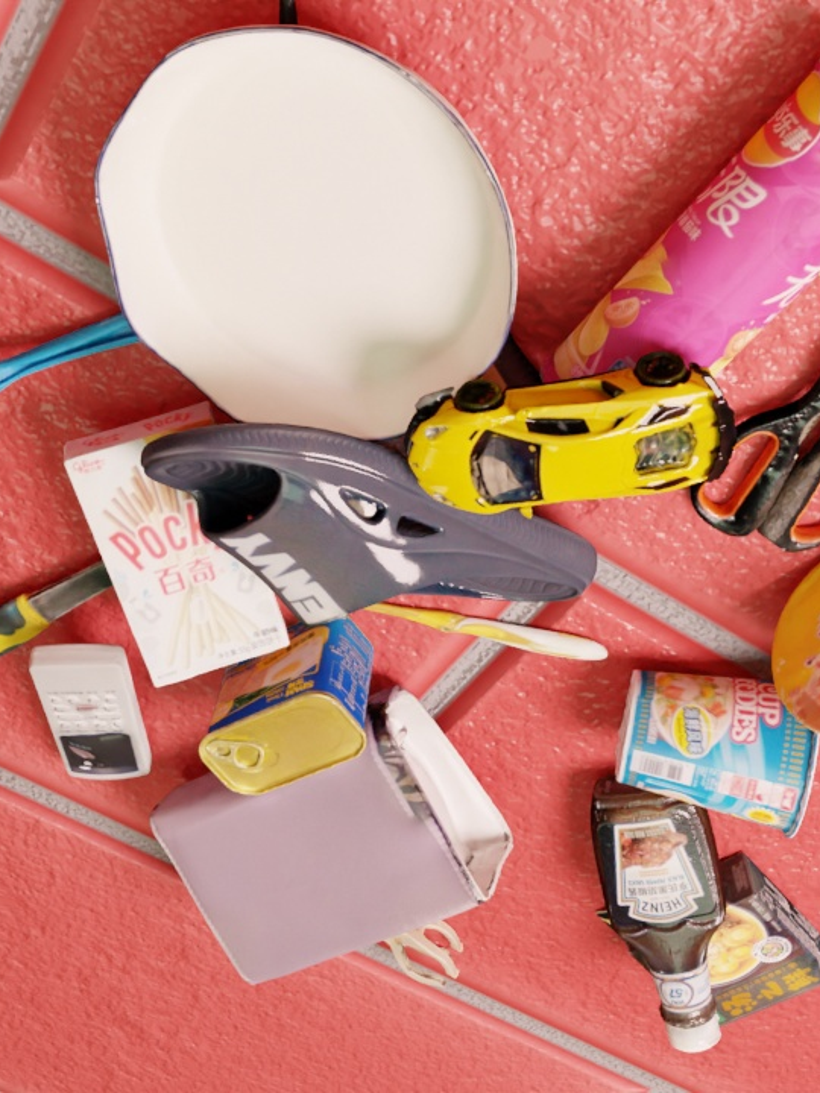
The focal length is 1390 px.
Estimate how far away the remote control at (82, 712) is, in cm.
90.2
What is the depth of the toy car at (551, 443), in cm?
66.5
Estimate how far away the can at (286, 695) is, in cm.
86.2
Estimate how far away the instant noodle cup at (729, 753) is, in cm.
85.0
